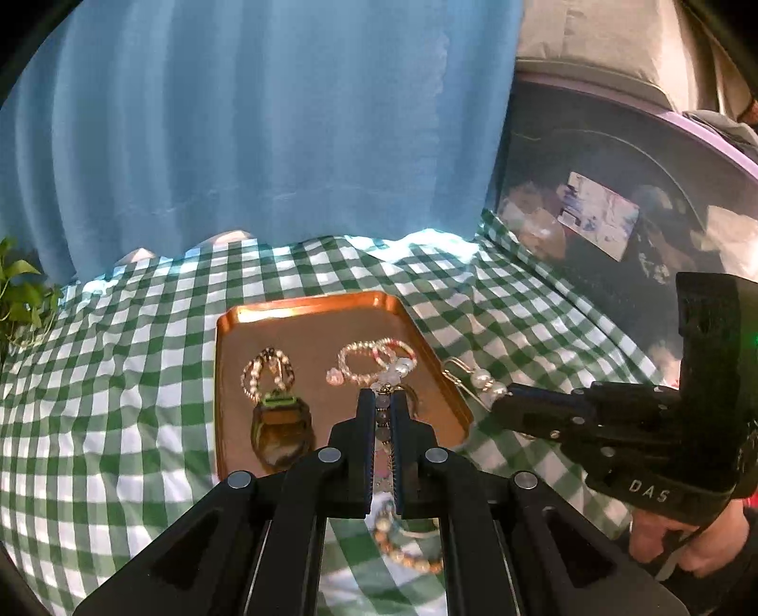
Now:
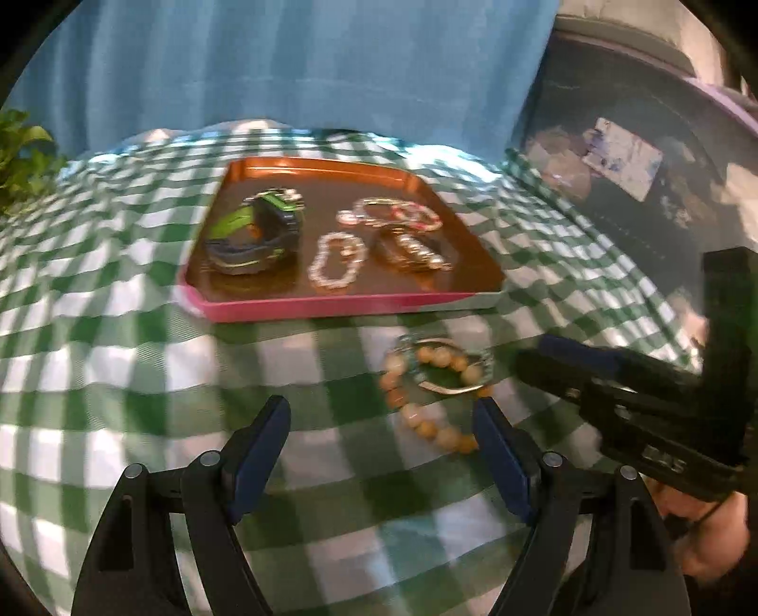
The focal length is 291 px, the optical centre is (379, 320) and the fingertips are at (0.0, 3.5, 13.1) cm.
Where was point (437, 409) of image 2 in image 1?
[415, 548]
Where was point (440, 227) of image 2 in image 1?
[416, 366]
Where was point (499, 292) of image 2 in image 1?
[466, 440]
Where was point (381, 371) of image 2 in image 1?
[374, 529]
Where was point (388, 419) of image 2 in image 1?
[382, 558]
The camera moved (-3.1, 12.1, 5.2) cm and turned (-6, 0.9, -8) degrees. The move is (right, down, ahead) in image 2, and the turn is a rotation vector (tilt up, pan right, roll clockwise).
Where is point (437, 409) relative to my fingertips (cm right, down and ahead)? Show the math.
Match in image 1: (415, 548)
Lens distortion: too large to triangulate
Estimated depth: about 15.6 cm
Right of the camera: about 3.3 cm
Down from the camera: about 5.0 cm
Offset = (right, down, depth) - fingertips = (3.3, 5.0, 15.6) - (0.0, 3.5, 13.1) = (3.3, 1.5, 2.5) cm
Would the fingertips close on that exact spot? no
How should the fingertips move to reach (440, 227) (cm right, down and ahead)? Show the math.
Match in image 1: (416, 366)
Lens distortion: small
With the camera's turn undone = (416, 366) rotated by (6, -0.9, 8) degrees = (406, 340)
Parallax in y = 340 - 227 = 113 px
Pixels from centre = 340 - 320 = 20 px
Depth = (focal length * move down - pixels from centre * move ahead) / parallax = (291 * 12.1 - 20 * 5.2) / 113 = (3521.1 - 104) / 113 = 3417.1 / 113 = 30.2 cm
Right of the camera: about 6.7 cm
Down from the camera: about -10.2 cm
Offset = (right, down, depth) - fingertips = (6.7, -10.2, 30.2) - (0.0, 3.5, 13.1) = (6.7, -13.7, 17.1) cm
Would the fingertips close on that exact spot? no
